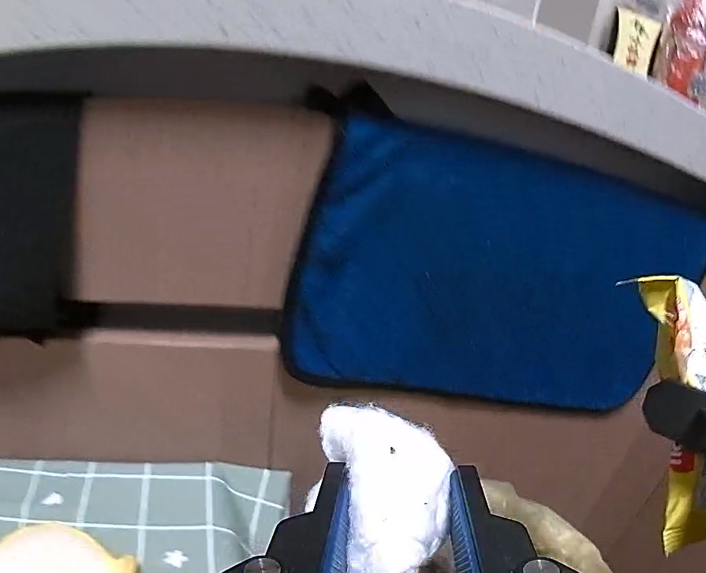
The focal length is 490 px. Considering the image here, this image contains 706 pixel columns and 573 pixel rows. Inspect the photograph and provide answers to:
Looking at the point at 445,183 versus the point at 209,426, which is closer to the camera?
the point at 445,183

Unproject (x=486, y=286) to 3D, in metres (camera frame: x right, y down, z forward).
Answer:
(0.092, -0.001, 0.328)

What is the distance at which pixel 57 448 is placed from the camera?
1.029 ft

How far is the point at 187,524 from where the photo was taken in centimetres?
29.1

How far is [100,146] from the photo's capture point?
245 millimetres

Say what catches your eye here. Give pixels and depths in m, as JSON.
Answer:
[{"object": "green checked table", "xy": [145, 504], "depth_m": 0.297}, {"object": "grey counter", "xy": [319, 24], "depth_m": 0.222}, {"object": "white crumpled tissue", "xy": [390, 512], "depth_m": 0.092}, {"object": "blue towel", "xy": [492, 284], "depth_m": 0.329}]

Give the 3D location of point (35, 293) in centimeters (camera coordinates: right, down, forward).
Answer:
(-18.5, -0.2, 23.8)

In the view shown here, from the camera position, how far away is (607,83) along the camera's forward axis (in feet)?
0.858

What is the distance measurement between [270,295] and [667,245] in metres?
0.323

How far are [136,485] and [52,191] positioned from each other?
21.4 cm

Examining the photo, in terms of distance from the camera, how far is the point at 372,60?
0.236m

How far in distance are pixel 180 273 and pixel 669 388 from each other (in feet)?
0.869

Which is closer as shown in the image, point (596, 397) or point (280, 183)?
point (280, 183)

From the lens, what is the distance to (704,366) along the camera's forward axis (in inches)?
5.54

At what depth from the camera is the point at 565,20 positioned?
0.686m

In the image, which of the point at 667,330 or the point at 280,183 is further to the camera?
the point at 280,183

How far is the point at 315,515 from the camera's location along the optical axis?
8.9 cm

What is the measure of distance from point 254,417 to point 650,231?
13.56 inches
